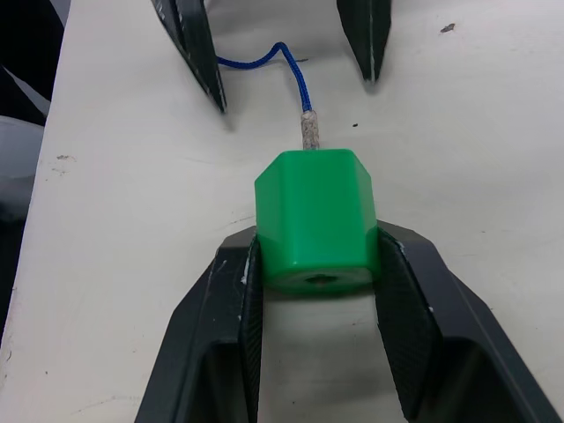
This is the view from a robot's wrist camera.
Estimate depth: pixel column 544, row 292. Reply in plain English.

Looking through the camera, pixel column 544, row 292 is about 88 mm away.

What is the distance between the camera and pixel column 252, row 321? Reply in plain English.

The estimated depth of pixel column 252, row 321 from the camera is 67 mm.

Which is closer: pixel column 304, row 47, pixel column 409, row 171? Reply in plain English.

For pixel column 304, row 47 versus pixel column 409, row 171, closer to the camera is pixel column 409, row 171.

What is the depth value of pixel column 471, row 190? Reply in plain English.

In camera coordinates, pixel column 471, row 190 has a depth of 102 mm.

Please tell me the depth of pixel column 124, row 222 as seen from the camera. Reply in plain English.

Pixel column 124, row 222 sits 107 mm from the camera.

